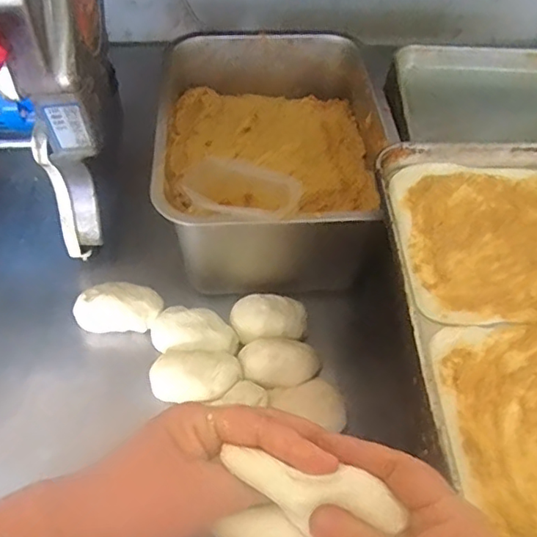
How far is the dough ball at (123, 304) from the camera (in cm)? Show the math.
Opposite edges: (72, 308), (163, 307)
True span ≈ 10.1 cm
Span in pixels = sqrt((163 - 72)^2 + (308 - 307)^2) = 91 px
Focal length ≈ 560 px
Depth = focal length * true span / span in pixels = 560 * 10.1 / 91 = 62.2 cm
